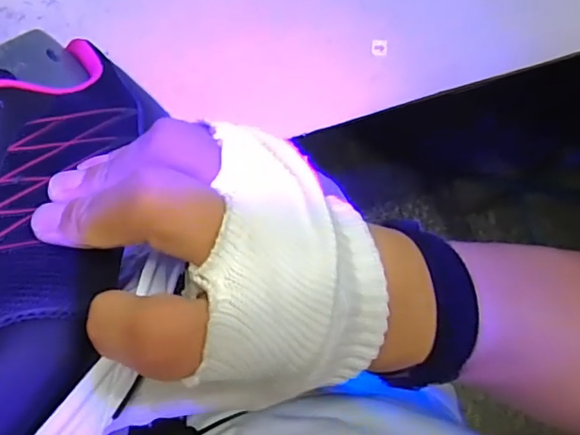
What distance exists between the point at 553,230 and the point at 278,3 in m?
0.95

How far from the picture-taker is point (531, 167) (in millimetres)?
1102

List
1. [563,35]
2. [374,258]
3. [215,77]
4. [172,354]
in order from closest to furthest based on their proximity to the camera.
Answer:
[172,354]
[374,258]
[215,77]
[563,35]

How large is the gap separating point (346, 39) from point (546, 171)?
2.789 ft

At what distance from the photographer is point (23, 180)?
0.18 m

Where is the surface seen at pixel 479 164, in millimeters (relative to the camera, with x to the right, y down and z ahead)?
(355, -110, 1137)

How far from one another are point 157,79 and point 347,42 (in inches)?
4.94

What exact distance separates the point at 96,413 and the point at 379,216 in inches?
40.75

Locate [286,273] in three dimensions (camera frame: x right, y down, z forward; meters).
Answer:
(-0.002, 0.017, 0.171)

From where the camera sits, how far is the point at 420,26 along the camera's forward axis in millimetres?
362

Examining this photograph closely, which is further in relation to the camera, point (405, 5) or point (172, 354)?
point (405, 5)

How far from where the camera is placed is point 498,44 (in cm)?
37.5

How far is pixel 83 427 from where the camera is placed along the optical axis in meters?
0.15

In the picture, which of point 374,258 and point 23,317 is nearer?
point 23,317

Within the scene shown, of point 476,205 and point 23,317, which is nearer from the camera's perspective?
point 23,317

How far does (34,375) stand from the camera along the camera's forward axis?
0.487 feet

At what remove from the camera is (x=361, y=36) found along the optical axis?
1.149 feet

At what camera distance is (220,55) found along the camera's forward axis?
33.2cm

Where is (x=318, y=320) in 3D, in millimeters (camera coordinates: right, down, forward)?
(7, 31, 174)

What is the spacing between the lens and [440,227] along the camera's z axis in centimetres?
120.8

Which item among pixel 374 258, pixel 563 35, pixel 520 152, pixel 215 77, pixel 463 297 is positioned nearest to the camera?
pixel 374 258

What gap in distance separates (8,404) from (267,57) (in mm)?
261

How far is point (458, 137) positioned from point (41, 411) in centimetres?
107.3
